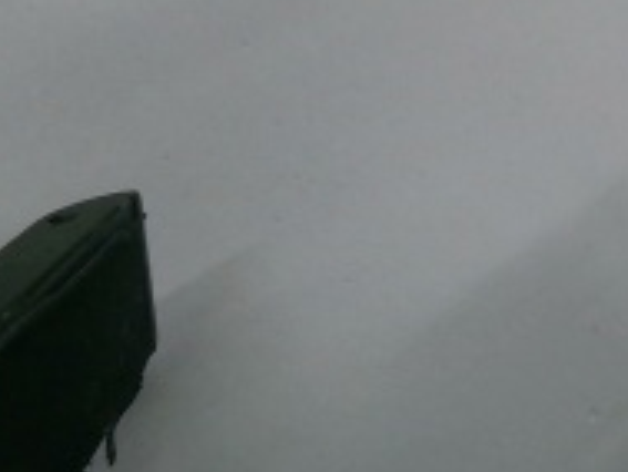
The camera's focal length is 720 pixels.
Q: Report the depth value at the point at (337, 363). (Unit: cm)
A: 11.3 centimeters
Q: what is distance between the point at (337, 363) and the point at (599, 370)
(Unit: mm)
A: 41 millimeters
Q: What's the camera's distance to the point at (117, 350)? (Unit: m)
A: 0.083 meters
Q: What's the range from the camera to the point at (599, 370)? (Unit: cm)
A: 11.2 centimeters
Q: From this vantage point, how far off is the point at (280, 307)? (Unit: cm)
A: 11.7 centimeters
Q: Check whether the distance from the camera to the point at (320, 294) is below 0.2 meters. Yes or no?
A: yes
